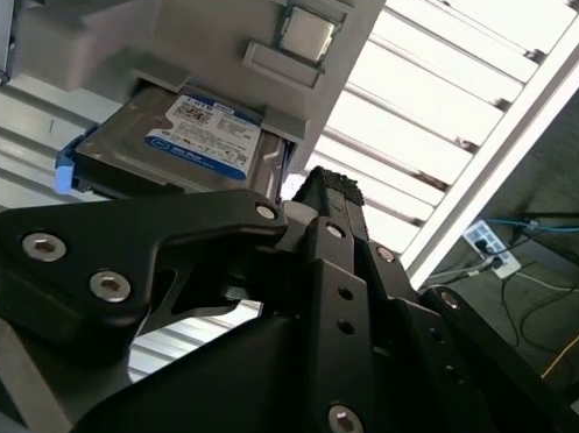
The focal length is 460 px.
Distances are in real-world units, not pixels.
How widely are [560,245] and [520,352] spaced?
1.621ft

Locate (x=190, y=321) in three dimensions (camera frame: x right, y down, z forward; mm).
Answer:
(-104, 111, 487)

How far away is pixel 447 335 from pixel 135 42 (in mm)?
322

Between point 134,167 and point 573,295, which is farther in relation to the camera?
point 573,295

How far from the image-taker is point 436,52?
336 mm

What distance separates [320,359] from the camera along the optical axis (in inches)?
2.84

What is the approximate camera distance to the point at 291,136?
1.080 ft

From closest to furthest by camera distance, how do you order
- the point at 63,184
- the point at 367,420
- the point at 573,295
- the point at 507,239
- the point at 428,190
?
1. the point at 367,420
2. the point at 63,184
3. the point at 428,190
4. the point at 507,239
5. the point at 573,295

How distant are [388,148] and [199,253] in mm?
302

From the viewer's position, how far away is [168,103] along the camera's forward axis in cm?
30.4

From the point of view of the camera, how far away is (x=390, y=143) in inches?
14.72

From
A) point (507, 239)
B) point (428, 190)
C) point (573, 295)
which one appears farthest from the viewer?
point (573, 295)

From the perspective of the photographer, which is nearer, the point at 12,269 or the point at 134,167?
the point at 12,269

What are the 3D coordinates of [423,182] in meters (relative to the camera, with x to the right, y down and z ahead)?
(0.114, -0.029, 0.391)

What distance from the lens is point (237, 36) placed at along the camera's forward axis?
1.084ft

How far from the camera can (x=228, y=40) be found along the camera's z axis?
0.33m

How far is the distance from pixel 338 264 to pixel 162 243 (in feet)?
0.14

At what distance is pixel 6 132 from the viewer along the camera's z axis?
0.39 metres

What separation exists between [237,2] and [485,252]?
4.130 feet

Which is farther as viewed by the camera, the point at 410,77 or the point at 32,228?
the point at 410,77

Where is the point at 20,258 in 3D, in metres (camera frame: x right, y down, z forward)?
(-0.040, 0.006, 0.069)

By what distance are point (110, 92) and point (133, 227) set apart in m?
0.31

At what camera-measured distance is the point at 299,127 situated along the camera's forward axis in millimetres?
346
